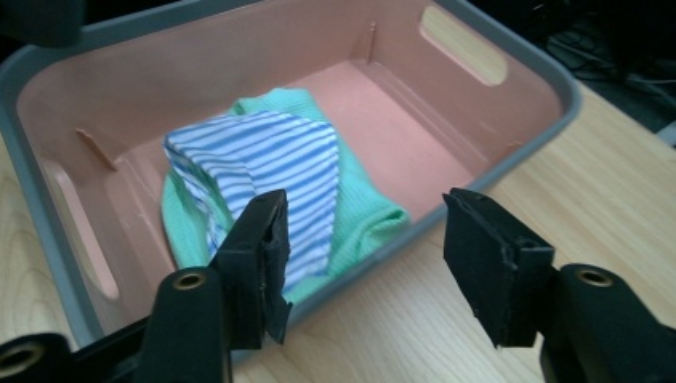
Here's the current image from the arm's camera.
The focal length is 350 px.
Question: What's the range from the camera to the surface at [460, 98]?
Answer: 0.271 m

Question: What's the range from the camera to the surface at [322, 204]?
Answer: 0.206 m

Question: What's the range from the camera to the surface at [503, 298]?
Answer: 0.072 m

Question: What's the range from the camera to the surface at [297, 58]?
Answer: 0.290 m

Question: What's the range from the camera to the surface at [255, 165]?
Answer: 0.221 m

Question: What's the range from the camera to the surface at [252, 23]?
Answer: 0.244 m

